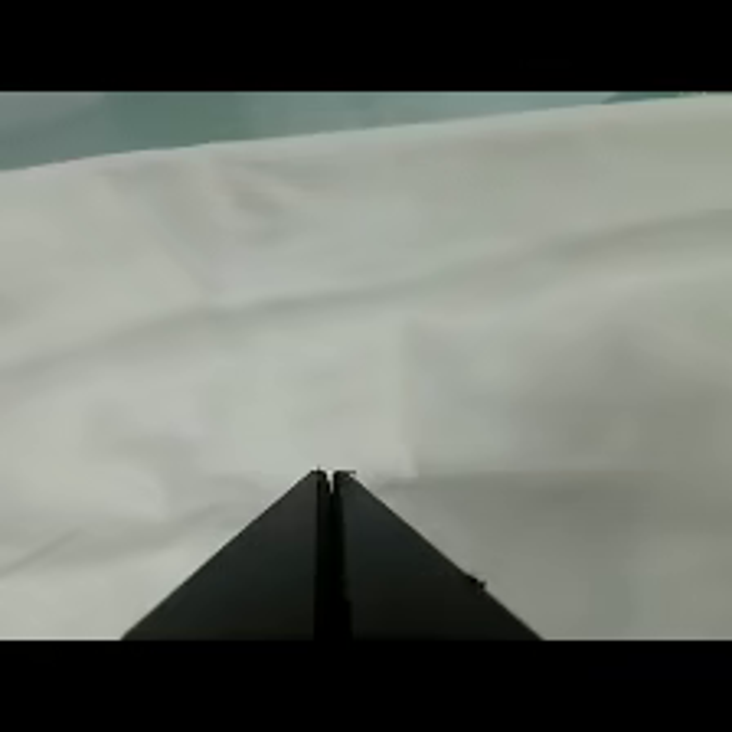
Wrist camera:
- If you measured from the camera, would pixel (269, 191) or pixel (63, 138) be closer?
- Pixel (63, 138).
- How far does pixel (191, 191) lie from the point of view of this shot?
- 24.7 centimeters.
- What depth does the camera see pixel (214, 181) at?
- 25.1 centimeters.
